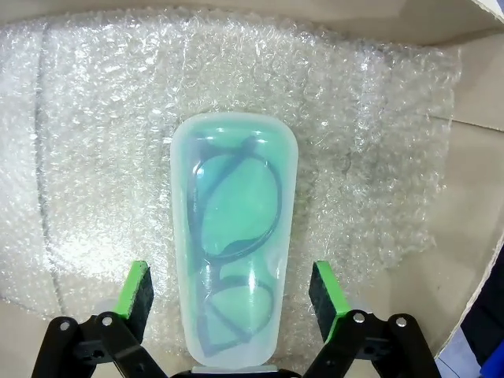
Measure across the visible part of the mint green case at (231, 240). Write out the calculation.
Actual size ~ 5.9 cm
Edge pixels: (176, 240), (288, 240)
Apparent size = 288 - 176 = 112 px
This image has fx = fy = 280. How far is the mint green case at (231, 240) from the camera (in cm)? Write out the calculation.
Distance = focal length * actual size / apparent size = 280 * 5.9 / 112 = 14.8 cm
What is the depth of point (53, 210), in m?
0.16
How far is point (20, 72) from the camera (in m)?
0.13
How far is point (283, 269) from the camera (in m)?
0.16
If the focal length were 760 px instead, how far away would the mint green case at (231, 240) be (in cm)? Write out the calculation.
Distance = focal length * actual size / apparent size = 760 * 5.9 / 112 = 40.0 cm
